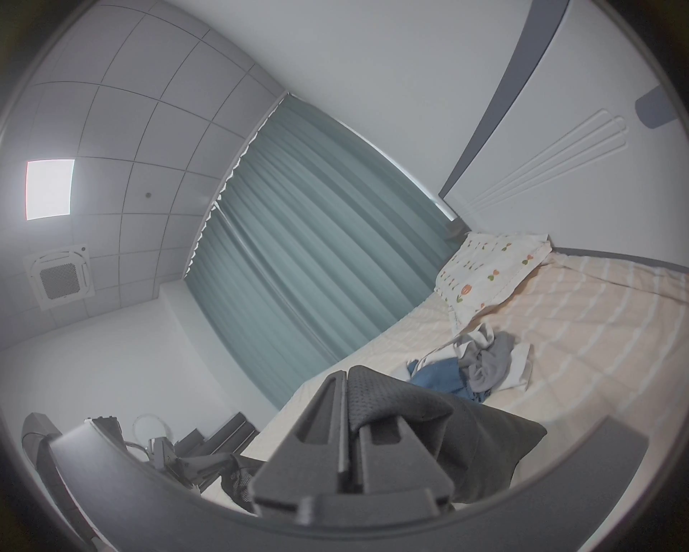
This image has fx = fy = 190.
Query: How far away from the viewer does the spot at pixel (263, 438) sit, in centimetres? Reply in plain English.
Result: The distance between the lens and the spot at pixel (263, 438) is 96.4 cm.
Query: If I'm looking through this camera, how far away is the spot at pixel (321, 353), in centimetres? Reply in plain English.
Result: Looking through the camera, the spot at pixel (321, 353) is about 196.1 cm away.
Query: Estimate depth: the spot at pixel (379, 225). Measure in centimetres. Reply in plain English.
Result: Relative to the camera, the spot at pixel (379, 225) sits at a depth of 155.5 cm.
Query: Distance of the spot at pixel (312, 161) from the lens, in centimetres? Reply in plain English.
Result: In this image, the depth of the spot at pixel (312, 161) is roughly 163.0 cm.
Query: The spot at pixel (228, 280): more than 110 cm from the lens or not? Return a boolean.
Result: True
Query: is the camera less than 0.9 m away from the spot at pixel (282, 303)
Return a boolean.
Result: False
